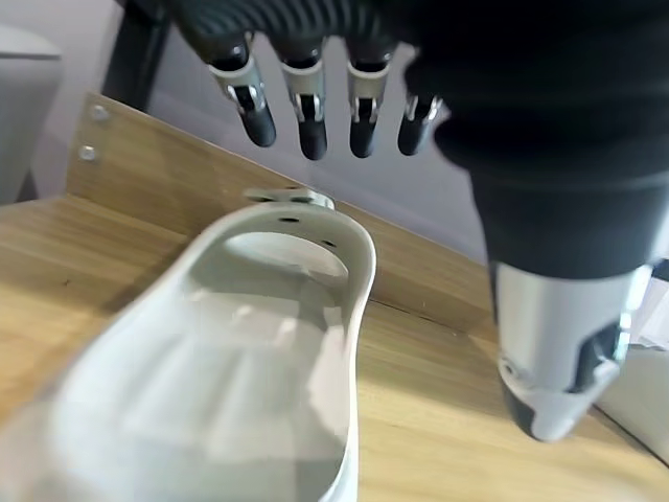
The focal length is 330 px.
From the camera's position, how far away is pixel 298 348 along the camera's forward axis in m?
0.18

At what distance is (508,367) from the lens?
94 mm

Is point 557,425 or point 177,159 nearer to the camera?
point 557,425

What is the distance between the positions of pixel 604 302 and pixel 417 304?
0.36 metres

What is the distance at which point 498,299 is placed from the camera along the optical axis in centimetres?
8.4

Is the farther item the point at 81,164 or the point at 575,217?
the point at 81,164

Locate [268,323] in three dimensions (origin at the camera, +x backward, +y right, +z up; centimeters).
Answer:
(-18.1, -4.1, -3.0)

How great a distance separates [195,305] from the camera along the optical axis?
7.09 inches

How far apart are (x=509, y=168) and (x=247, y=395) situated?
0.14 metres

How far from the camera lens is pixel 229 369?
155mm

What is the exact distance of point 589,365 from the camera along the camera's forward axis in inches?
3.31

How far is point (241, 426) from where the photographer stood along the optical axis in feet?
0.43

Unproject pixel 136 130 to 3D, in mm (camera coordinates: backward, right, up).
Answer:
(-267, -166, 113)

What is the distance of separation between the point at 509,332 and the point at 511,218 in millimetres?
36

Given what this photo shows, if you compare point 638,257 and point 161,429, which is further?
point 161,429

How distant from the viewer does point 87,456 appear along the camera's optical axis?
9.8cm

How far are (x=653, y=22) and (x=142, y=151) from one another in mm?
318
